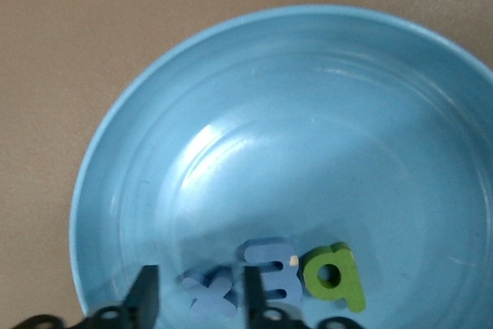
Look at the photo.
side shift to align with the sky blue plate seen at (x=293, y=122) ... right: 43mm
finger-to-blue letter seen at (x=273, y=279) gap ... 35mm
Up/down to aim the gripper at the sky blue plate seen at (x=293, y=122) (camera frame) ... up
